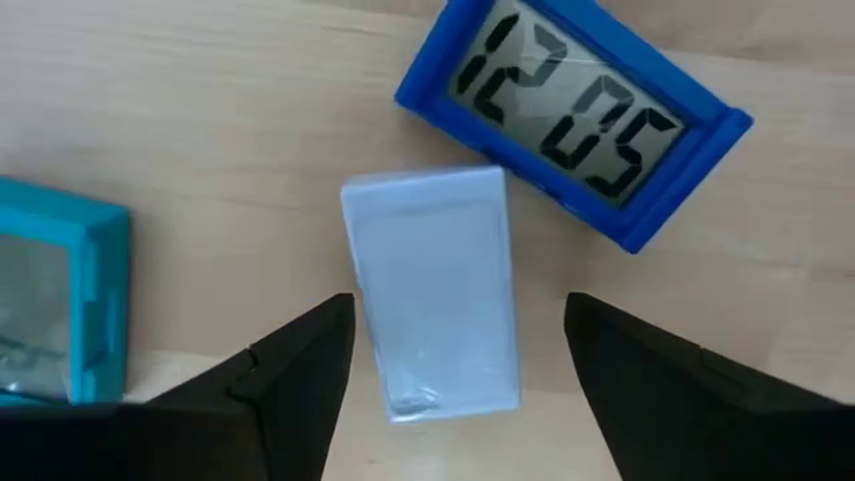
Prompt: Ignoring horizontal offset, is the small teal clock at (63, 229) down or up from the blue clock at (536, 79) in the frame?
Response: Down.

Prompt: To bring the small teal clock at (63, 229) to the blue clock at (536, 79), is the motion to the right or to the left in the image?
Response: Right.

